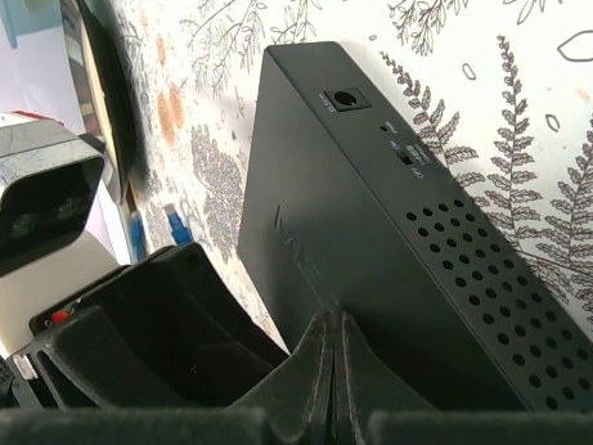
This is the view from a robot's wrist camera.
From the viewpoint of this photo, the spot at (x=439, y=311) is eleven centimetres away.
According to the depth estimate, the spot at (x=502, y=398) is ten centimetres from the camera.
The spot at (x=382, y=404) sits eight centimetres from the camera.
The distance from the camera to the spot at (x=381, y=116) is fourteen centimetres.
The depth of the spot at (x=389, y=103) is fourteen centimetres.
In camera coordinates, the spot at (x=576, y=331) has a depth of ten centimetres.
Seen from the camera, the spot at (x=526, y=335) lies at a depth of ten centimetres.
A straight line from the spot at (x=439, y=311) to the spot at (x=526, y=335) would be two centimetres long.
